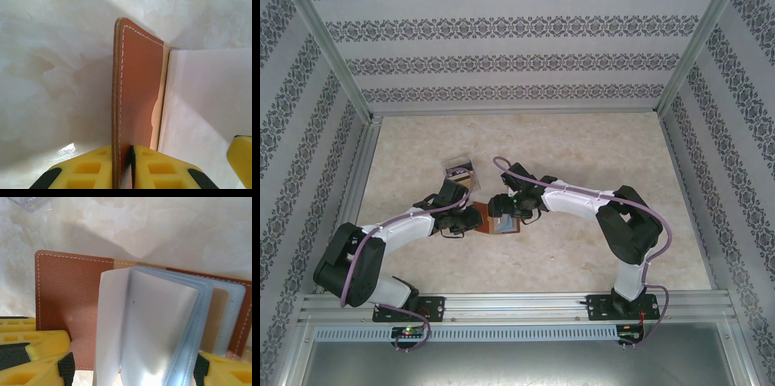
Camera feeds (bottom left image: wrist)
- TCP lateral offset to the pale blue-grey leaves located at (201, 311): 3.3 cm to the right
